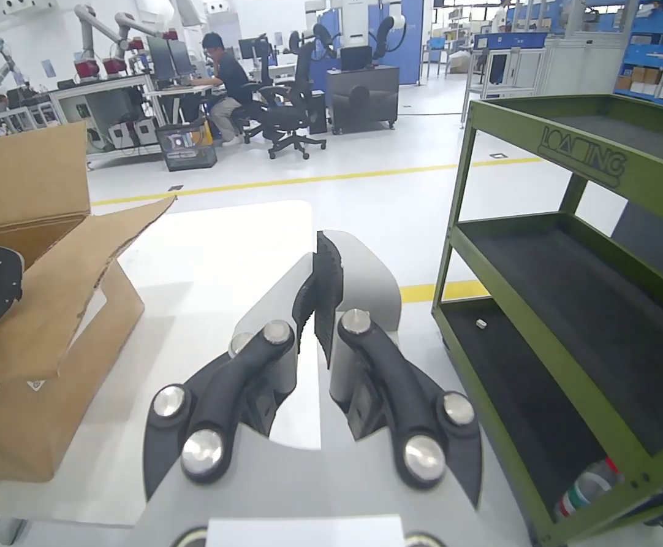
Question: Along the viewing direction, how far away is the spot at pixel (348, 117)? Answer in cm. Answer in a sentence.
Answer: From the lens, the spot at pixel (348, 117) is about 325.4 cm away.

Question: What's the straight distance from the green three-shelf cart at (583, 249) over to the spot at pixel (380, 136)? Answer in cm. Answer in a sentence.
Answer: Between the green three-shelf cart at (583, 249) and the spot at pixel (380, 136), the distance is 280.8 cm.

Question: Estimate the camera's range to the box at (31, 333). Answer in cm. Answer in a sentence.
Answer: The camera's distance to the box at (31, 333) comes out to 19.4 cm.

